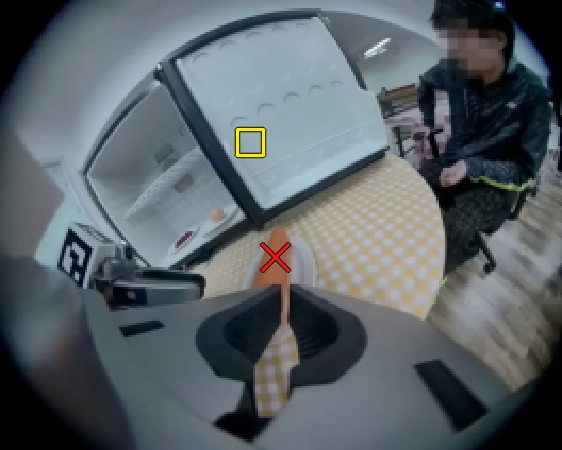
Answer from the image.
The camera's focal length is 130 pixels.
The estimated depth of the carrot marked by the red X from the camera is 18.5 centimeters.
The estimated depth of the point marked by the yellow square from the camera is 22.8 centimeters.
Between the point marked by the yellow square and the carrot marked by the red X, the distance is 21.3 centimeters.
